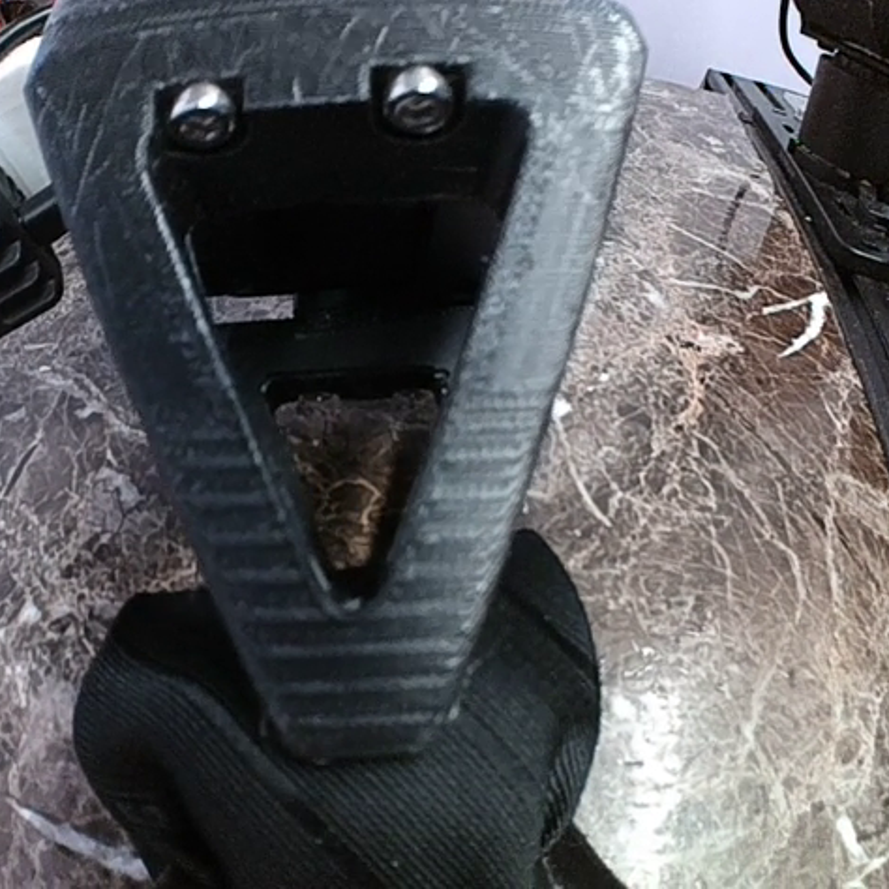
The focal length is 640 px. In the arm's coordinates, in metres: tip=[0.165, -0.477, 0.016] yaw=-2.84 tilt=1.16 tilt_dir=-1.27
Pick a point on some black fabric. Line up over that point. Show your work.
Black fabric: at (179, 753)
Where the gripper would land: (384, 782)
Gap right in the image ≈ -0.022 m
Gap up in the image ≈ -0.006 m (measured parallel to the ground, though from here the point appears above the landing spot)
Image right, in the arm's axes = (cos(yaw), sin(yaw)) = (cos(-2.84), sin(-2.84)) = (-0.955, -0.297)
Image up, in the arm's axes = (-sin(yaw), cos(yaw)) = (0.297, -0.955)
Move = gap right · image right + gap up · image up = -0.022 · (-0.955, -0.297) + (-0.006) · (0.297, -0.955) = (0.019, 0.012) m
Target = tip + move = (0.165, -0.477) + (0.019, 0.012) = (0.184, -0.465) m
Distance to move = √(0.019² + 0.012²) = 0.022 m
Lined up to begin with (within 0.02 m)? 0.022 ≥ 0.02, so no
